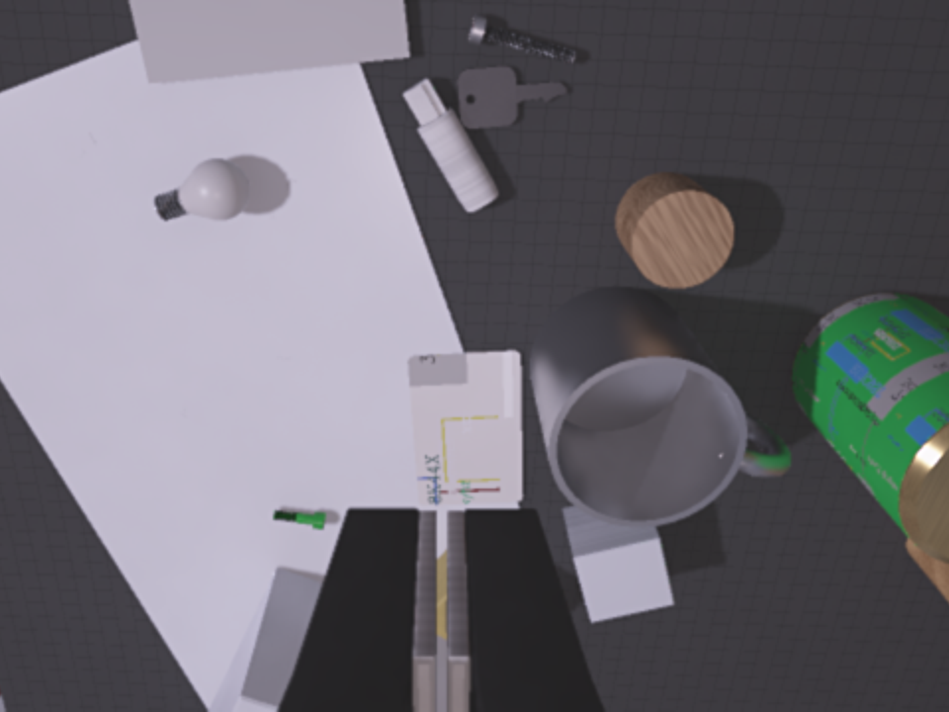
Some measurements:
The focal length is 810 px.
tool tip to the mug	323 mm.
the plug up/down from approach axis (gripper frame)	Up: 2 mm.
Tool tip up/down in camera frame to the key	Up.
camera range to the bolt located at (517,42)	326 mm.
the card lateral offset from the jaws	Right: 12 mm.
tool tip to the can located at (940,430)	262 mm.
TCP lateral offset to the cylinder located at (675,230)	Right: 94 mm.
